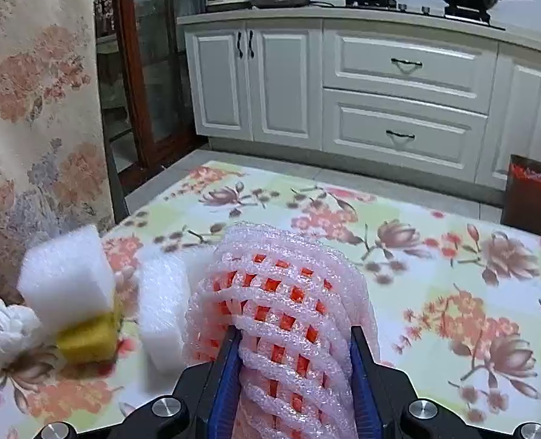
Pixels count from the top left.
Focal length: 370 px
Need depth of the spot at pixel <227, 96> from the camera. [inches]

That's 73.0 inches.

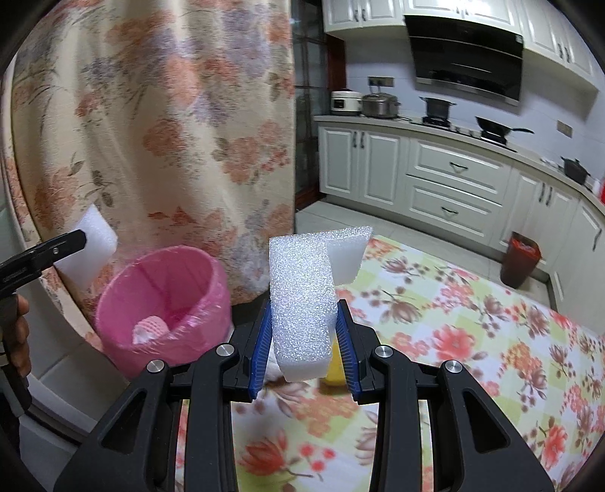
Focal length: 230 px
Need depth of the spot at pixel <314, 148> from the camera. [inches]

That's 81.0 inches.

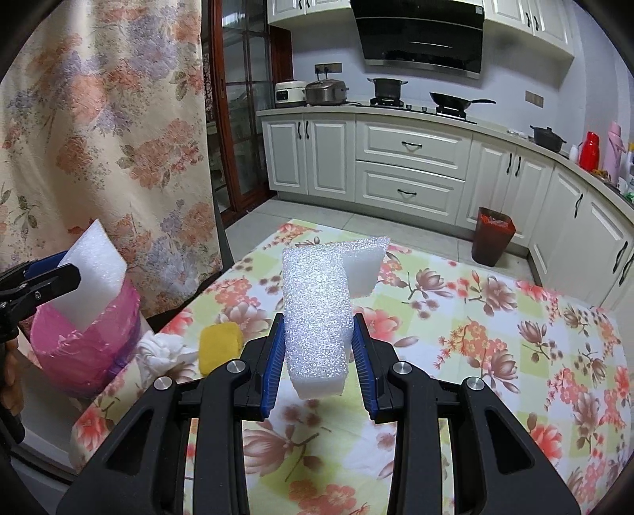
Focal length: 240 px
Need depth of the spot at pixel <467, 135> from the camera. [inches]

That's 42.5 inches.

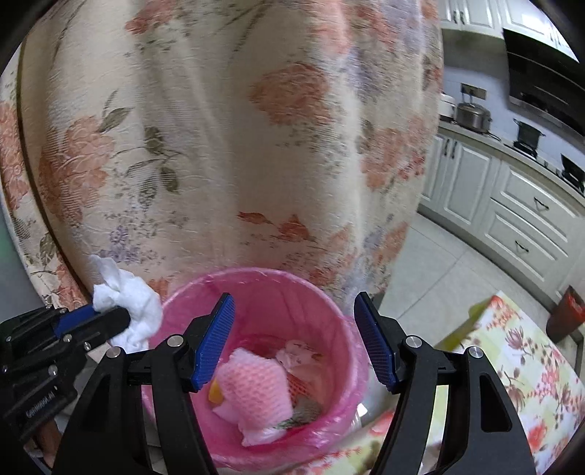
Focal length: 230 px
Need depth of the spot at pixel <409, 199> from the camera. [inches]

That's 16.6 inches.

